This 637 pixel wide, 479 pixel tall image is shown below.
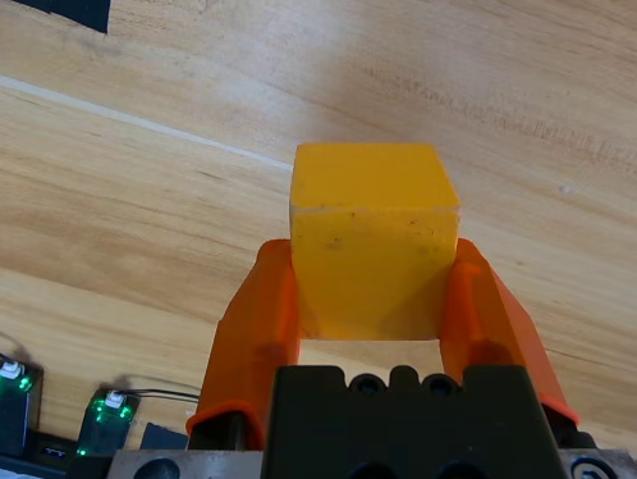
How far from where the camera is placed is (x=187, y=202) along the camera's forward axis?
0.215 meters

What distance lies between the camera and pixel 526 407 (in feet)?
0.246

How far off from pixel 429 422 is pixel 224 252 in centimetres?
16.5

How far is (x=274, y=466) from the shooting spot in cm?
7.0

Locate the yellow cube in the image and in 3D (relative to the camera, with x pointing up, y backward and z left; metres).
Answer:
[374,237], at (0.000, -0.123, -0.014)

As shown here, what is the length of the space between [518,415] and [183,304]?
0.193 m

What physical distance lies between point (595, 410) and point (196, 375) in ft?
0.701

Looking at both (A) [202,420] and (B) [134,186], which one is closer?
(A) [202,420]

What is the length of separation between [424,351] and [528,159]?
0.108 m

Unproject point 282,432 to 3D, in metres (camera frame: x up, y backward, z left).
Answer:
(-0.028, -0.074, 0.005)

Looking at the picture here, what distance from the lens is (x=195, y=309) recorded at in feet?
0.799

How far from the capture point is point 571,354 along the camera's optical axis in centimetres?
24.4

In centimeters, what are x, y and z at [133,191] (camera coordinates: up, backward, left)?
(2.0, -21.4, 7.7)

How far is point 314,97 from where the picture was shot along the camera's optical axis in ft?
0.620

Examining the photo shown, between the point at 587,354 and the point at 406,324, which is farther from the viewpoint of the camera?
the point at 587,354

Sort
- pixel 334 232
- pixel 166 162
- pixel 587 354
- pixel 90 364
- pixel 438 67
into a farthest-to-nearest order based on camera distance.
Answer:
pixel 90 364
pixel 587 354
pixel 166 162
pixel 438 67
pixel 334 232

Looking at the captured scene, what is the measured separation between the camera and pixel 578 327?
0.235 m

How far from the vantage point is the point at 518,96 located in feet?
0.601
